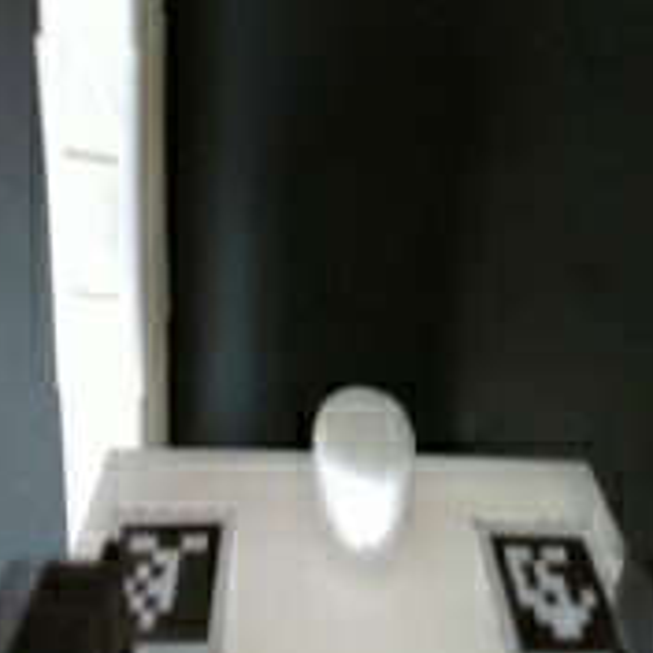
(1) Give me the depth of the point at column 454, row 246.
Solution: 6.9 inches
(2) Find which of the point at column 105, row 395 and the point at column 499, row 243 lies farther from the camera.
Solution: the point at column 499, row 243
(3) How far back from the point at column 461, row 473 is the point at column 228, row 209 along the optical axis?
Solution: 1.5 inches
